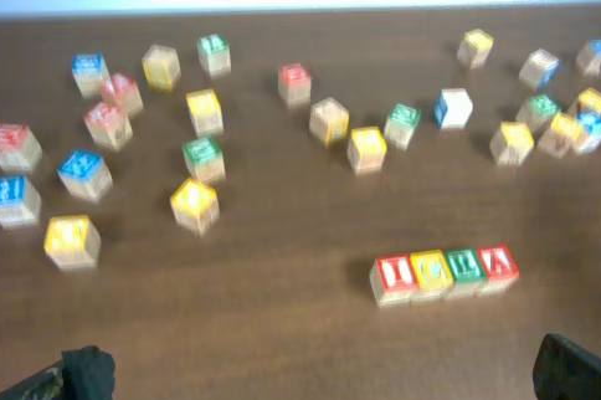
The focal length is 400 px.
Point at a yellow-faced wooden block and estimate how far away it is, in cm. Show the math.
Pixel: (193, 198)
Opposite edges: (181, 210), (206, 185)
Span in pixels = sqrt((206 - 181)^2 + (210 - 185)^2) = 35 px
Actual span ≈ 3.3 cm
Depth = focal length * actual span / span in pixels = 400 * 3.3 / 35 = 37.7 cm
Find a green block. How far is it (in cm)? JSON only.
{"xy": [405, 113], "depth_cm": 45.7}
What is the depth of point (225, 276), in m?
0.358
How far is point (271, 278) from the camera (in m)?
0.360
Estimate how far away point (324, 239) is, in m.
0.389
